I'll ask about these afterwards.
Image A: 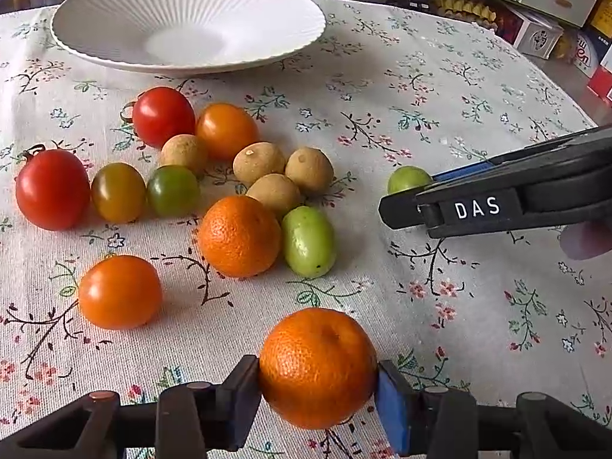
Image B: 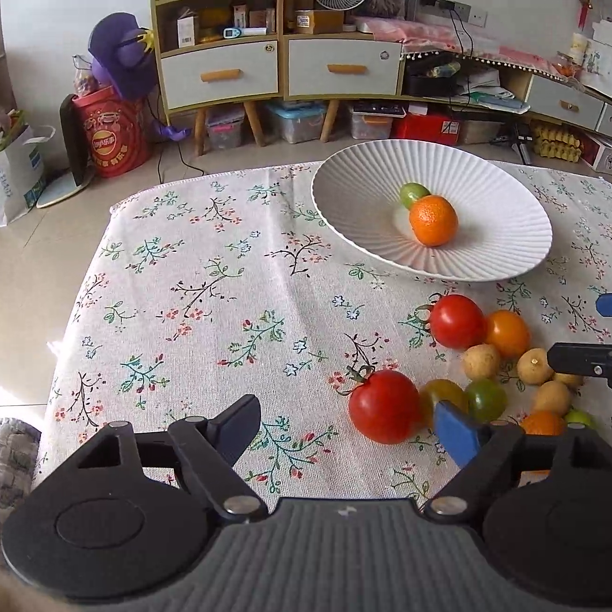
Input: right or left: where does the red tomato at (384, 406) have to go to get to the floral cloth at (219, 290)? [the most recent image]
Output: Left
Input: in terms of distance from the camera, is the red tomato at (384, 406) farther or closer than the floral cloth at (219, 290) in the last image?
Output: Closer
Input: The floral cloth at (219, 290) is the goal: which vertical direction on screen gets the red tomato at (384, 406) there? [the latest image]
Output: Up
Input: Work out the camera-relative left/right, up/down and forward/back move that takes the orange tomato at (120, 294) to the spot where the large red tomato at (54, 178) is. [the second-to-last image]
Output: Left by 1.7 inches, then up by 2.0 inches, then forward by 0.6 inches
